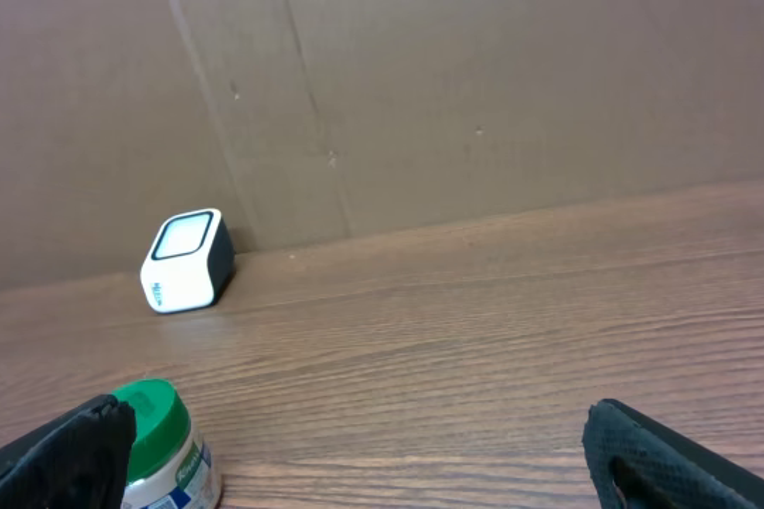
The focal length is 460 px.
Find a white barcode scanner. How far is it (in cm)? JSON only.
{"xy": [188, 266], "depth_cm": 55.0}
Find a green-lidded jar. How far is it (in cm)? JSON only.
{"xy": [171, 478], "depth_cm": 26.4}
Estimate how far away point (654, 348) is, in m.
0.339
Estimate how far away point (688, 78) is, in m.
0.501
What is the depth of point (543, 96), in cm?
53.5
